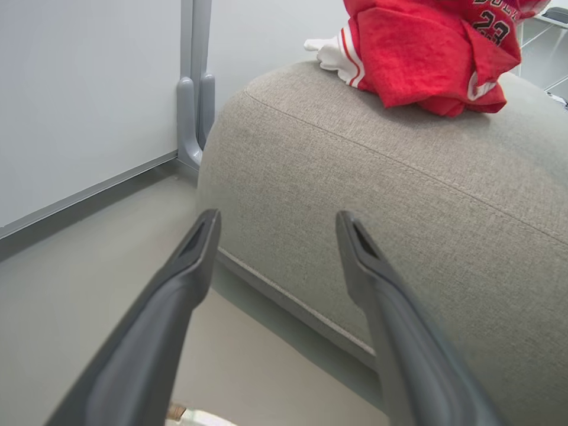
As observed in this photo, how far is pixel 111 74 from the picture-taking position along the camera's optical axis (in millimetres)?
423

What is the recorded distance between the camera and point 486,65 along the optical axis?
262 millimetres

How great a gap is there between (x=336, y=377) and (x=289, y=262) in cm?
21.3

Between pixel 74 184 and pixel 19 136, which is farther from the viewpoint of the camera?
pixel 74 184

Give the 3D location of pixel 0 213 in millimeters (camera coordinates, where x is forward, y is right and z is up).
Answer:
(376, -400, -1)

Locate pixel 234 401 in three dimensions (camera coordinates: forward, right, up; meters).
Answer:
(0.376, -0.063, -0.245)

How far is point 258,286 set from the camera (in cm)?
42.2

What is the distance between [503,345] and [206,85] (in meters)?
0.639

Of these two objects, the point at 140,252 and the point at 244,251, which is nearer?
the point at 244,251

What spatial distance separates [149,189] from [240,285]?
31.3cm

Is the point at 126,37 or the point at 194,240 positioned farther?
the point at 126,37

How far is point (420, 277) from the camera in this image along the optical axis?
0.900ft

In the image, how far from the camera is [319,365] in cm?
44.0

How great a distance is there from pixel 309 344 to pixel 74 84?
520mm

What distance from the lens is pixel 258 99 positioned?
1.064 feet

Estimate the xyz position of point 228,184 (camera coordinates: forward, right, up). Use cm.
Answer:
(34.9, -6.6, 3.5)

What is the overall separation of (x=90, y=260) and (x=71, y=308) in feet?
0.294

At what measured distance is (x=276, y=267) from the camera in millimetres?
368

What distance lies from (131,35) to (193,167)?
0.938 feet

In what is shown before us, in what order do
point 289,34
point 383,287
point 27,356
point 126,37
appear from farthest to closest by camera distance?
point 289,34 → point 126,37 → point 27,356 → point 383,287

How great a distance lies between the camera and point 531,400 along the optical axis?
27.7cm

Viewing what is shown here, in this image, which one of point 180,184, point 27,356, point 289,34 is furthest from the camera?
point 289,34

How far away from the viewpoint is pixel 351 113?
29.9 cm
